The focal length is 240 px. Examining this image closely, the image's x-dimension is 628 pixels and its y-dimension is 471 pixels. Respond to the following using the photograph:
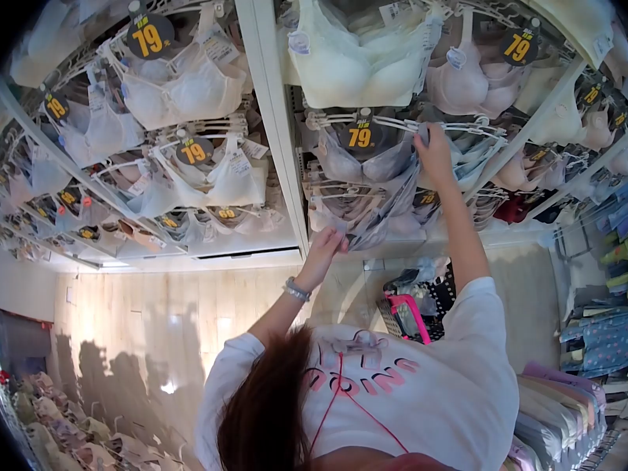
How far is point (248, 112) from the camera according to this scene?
0.62 metres

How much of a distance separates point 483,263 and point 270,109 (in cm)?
49.4

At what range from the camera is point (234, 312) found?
1471mm

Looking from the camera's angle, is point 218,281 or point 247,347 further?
point 218,281

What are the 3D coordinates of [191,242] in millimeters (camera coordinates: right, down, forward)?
(-516, 26, 929)

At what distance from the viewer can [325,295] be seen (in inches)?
59.30

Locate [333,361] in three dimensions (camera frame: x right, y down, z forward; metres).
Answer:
(0.026, 0.177, 0.307)

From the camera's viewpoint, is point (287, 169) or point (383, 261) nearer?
point (287, 169)

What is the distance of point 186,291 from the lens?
1.53 meters

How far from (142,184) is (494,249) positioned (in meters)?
2.01

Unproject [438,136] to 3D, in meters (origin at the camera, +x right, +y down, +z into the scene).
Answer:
(0.242, -0.199, 0.403)

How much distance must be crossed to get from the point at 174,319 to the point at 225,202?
4.200 ft

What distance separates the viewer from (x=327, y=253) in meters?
0.47

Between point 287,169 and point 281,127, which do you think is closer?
point 281,127

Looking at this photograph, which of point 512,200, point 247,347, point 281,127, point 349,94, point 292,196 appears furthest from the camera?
point 512,200

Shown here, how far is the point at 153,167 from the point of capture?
1.899 feet

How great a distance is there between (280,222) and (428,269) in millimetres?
712

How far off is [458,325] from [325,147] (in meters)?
0.52

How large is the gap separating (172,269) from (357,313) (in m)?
1.26

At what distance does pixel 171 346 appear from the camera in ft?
4.56

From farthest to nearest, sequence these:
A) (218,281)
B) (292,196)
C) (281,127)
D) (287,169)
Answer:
(218,281) → (292,196) → (287,169) → (281,127)

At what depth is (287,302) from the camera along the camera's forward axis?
457 mm

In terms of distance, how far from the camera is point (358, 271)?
154.1 cm
